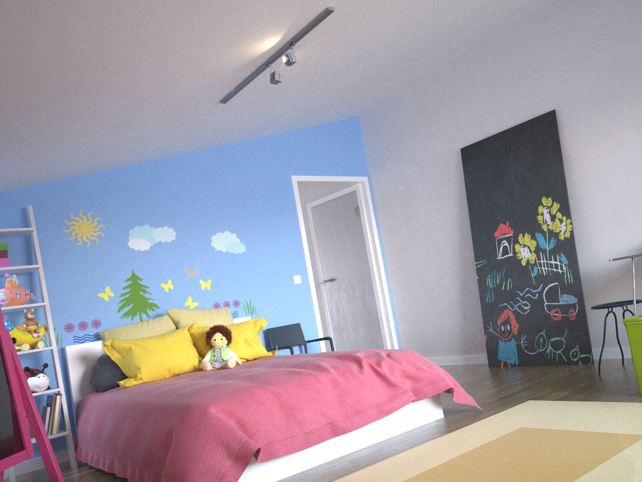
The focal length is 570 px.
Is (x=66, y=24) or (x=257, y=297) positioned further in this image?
(x=257, y=297)

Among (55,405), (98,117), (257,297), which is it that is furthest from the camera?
(257,297)

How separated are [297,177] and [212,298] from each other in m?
1.57

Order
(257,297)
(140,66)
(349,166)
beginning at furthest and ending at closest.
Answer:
(349,166)
(257,297)
(140,66)

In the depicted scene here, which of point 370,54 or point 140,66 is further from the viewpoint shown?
point 370,54

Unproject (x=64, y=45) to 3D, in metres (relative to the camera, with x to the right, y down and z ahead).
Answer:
(-1.02, -0.78, 2.31)

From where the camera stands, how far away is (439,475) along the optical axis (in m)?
2.23

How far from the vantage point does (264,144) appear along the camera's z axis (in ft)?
18.3

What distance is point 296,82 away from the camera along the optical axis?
4.11 metres

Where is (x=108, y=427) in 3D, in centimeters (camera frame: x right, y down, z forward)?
(-122, 107, 320)

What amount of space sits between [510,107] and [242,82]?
98.2 inches

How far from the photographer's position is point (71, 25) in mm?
2178

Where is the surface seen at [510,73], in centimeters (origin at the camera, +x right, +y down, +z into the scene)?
(162, -142, 492)

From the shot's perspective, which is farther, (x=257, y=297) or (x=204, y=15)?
(x=257, y=297)

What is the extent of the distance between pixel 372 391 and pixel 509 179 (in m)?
2.70

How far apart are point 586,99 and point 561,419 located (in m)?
2.70

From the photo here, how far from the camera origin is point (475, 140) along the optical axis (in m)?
5.22

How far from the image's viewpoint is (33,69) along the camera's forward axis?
7.92 feet

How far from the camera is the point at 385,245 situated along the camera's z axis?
245 inches

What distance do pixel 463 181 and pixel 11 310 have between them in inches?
154

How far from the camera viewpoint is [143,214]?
4.70 meters

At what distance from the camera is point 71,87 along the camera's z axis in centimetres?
274

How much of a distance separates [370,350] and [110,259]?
2.29m
